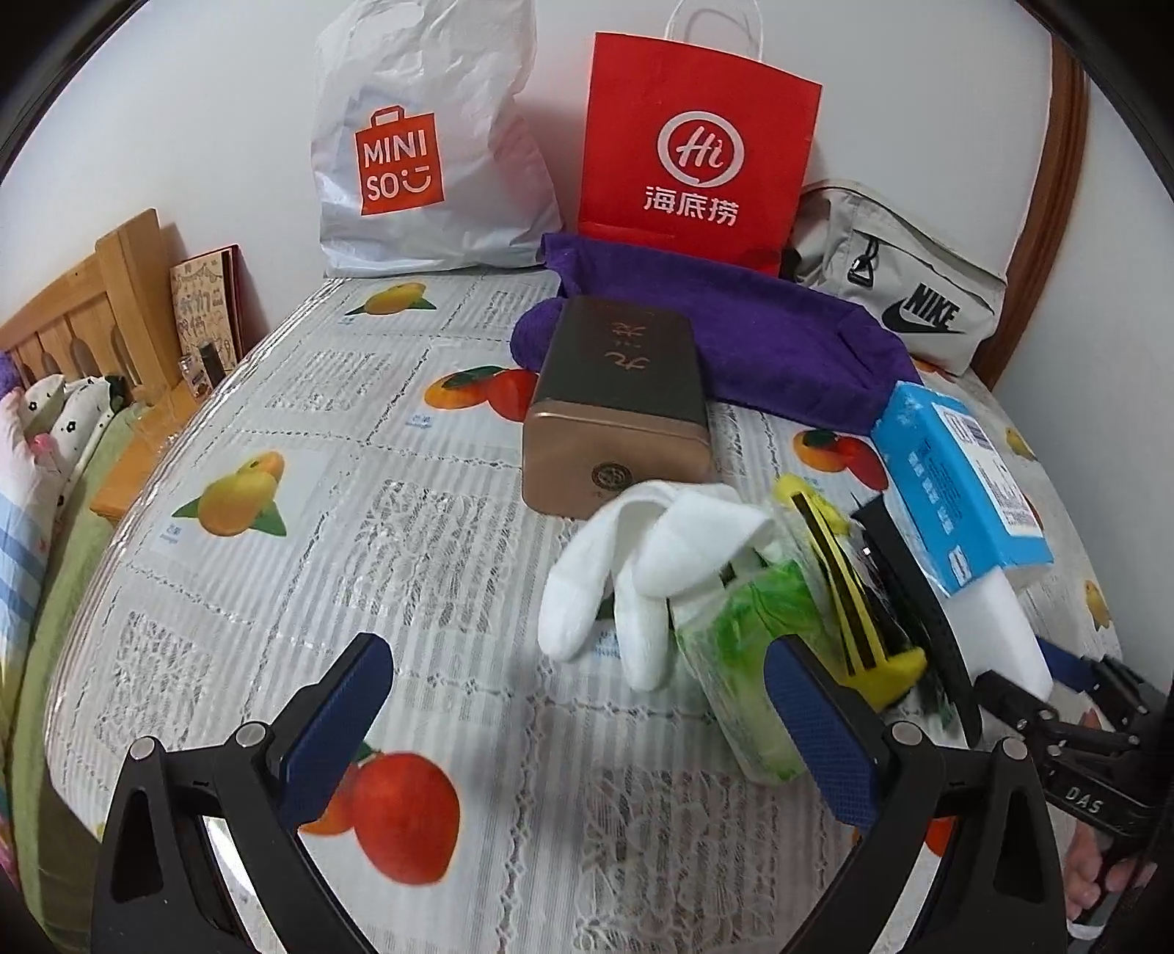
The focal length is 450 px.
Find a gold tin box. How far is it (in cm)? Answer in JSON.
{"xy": [619, 412], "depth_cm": 18.3}
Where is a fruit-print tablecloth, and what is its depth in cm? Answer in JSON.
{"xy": [309, 514], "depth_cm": 20.5}
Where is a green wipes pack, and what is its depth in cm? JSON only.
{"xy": [748, 639], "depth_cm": 14.8}
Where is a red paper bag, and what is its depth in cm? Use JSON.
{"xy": [697, 147], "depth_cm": 32.3}
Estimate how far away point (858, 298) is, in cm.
40.6
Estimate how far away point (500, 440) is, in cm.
25.2
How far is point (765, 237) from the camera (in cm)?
38.6
